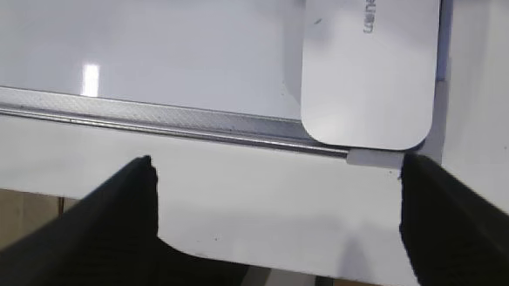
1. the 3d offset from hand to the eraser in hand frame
4.8 cm right; 1.9 cm up; 10.2 cm forward
